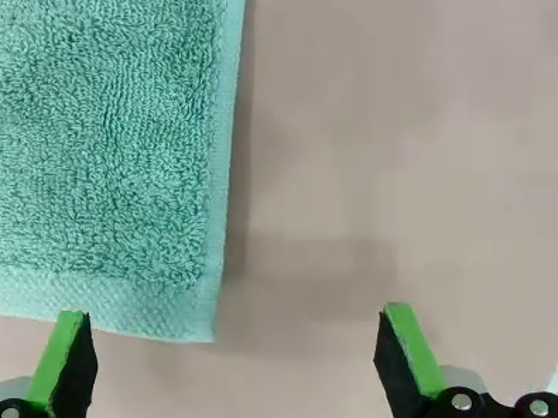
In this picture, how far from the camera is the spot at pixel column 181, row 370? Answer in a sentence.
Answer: The spot at pixel column 181, row 370 sits about 0.175 metres away.
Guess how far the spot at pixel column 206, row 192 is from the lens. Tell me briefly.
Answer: Roughly 0.151 metres.
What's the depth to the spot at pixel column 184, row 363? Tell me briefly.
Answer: Depth: 0.174 metres.
